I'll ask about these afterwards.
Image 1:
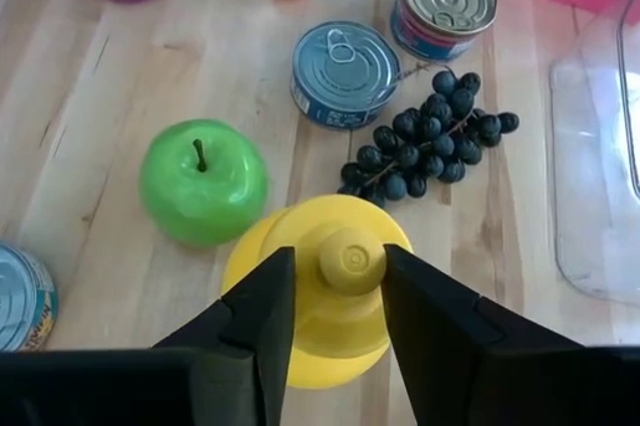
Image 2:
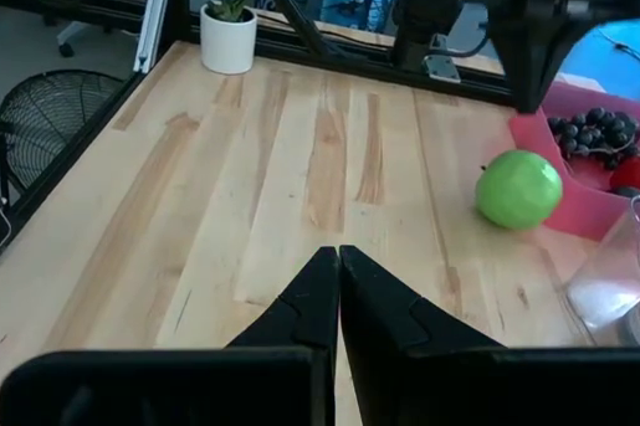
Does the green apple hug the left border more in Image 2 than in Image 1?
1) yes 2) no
2) no
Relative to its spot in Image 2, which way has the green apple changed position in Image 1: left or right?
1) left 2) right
1) left
